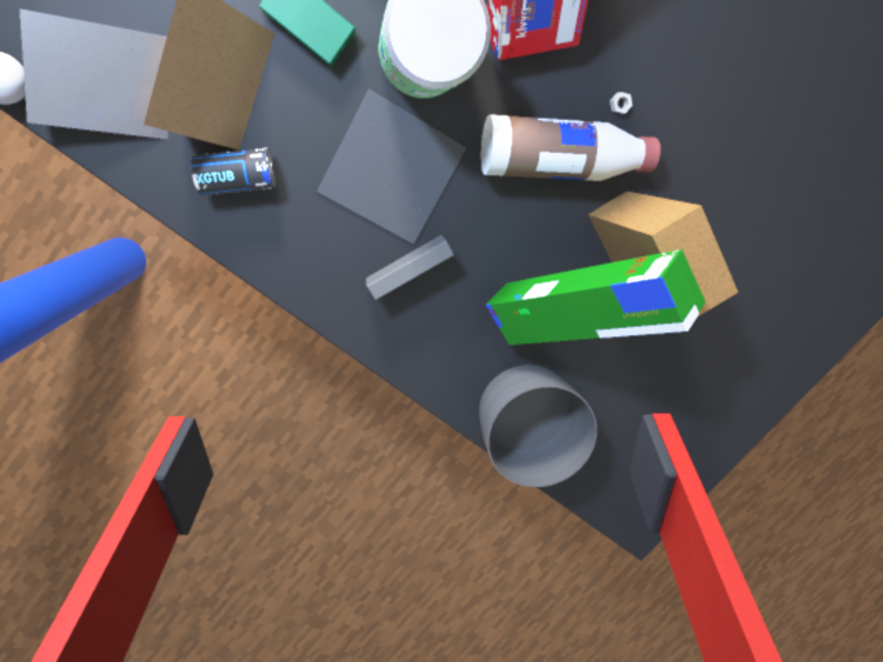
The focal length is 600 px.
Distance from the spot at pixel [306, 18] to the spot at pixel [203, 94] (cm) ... 10.2 centimetres
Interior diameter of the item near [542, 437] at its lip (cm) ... 10.3 centimetres
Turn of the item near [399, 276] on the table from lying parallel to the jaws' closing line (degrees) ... 28 deg
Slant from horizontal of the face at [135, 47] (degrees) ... 18 deg
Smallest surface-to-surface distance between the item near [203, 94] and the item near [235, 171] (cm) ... 0.4 centimetres
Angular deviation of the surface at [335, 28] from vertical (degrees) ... 90 deg
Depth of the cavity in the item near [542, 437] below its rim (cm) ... 6.4 centimetres
